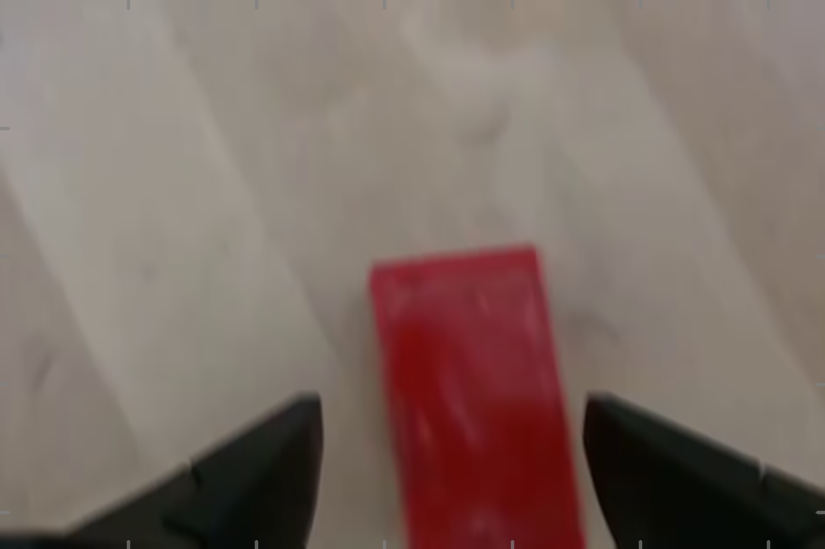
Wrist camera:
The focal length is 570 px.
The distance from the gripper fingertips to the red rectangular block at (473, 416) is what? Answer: 0.4 centimeters
